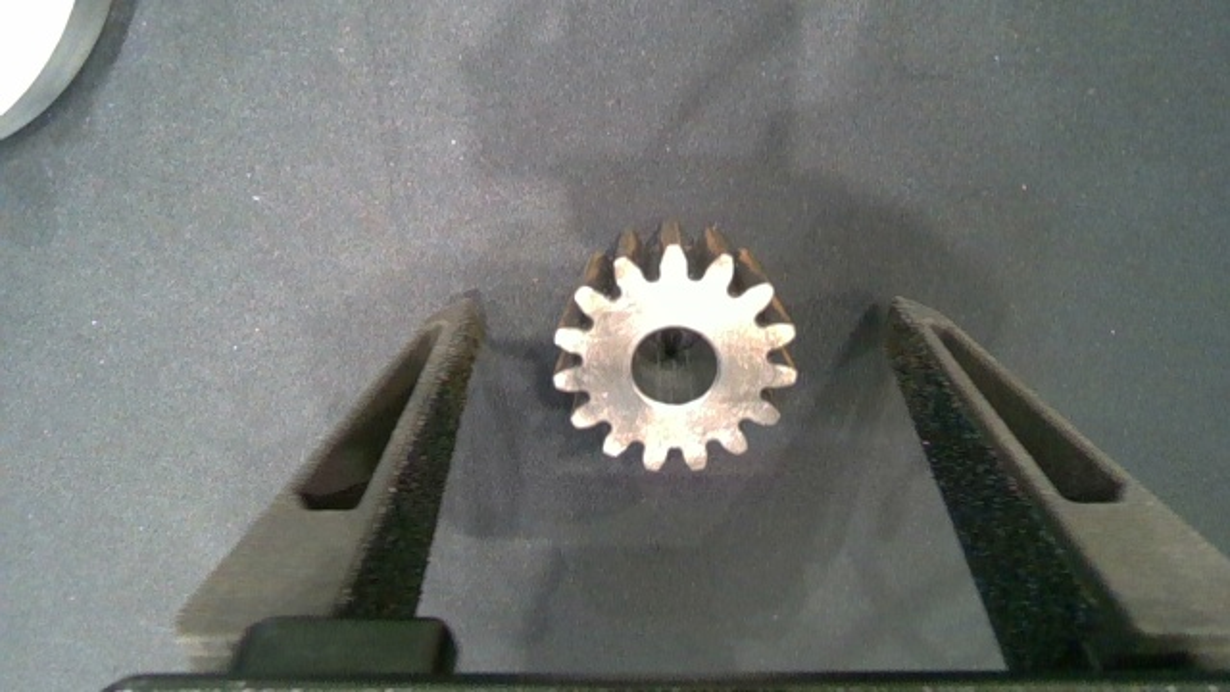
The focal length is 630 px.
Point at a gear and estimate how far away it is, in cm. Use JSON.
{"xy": [656, 368], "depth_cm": 12.7}
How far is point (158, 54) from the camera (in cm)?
11.5
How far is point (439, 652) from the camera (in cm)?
6.3
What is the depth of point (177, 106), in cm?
11.8
